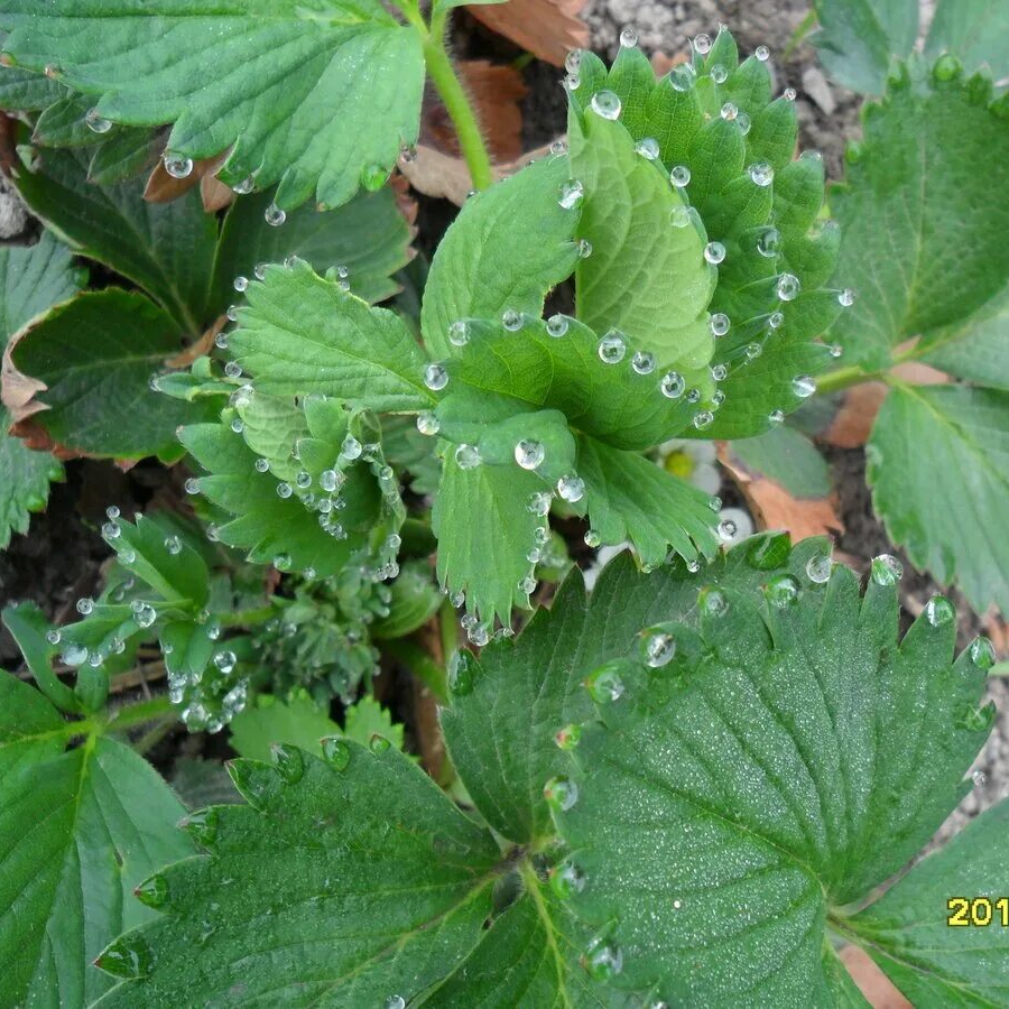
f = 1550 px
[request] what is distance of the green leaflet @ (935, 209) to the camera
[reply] about 23.7 cm
